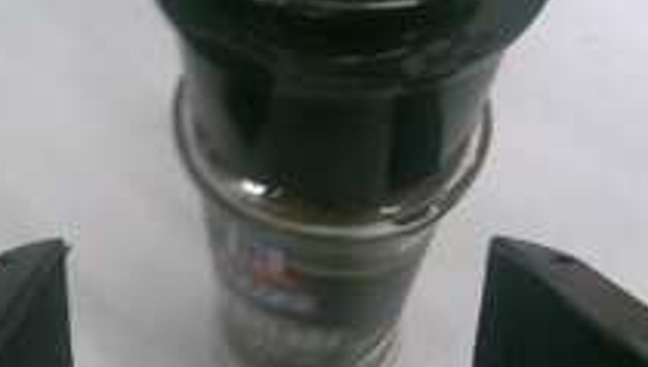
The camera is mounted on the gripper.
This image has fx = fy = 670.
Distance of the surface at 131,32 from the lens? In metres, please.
The depth is 0.210 metres.
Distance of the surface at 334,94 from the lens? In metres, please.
The depth is 0.065 metres.
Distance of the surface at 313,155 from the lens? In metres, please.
The depth is 0.073 metres.
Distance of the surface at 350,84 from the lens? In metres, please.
The depth is 0.065 metres.
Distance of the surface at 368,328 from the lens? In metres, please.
The depth is 0.112 metres.
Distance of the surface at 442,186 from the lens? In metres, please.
The depth is 0.086 metres.
